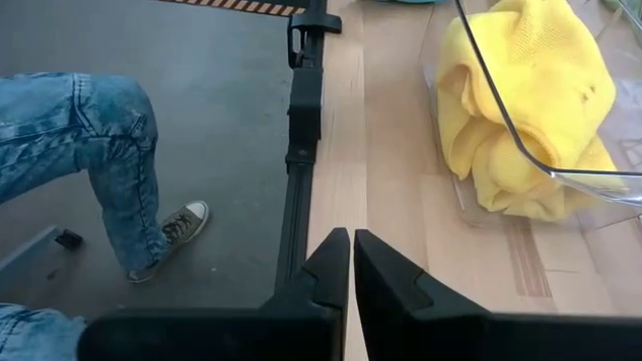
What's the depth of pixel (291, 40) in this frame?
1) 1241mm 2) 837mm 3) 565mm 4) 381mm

4)

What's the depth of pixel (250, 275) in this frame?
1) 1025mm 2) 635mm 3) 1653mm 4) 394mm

1)

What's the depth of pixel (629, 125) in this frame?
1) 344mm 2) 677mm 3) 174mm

1)

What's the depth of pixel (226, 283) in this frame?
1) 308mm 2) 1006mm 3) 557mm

2)

